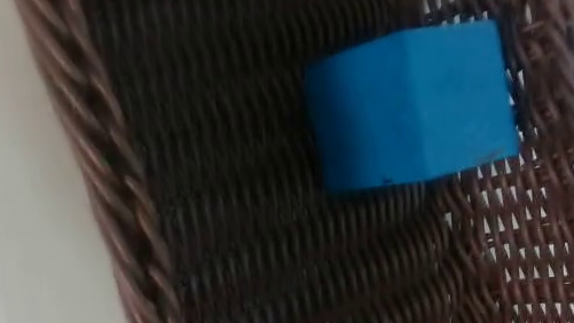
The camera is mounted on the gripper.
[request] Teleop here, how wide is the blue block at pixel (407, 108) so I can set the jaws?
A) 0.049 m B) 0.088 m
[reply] A
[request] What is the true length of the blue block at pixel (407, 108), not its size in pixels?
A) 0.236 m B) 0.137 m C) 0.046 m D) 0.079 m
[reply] D
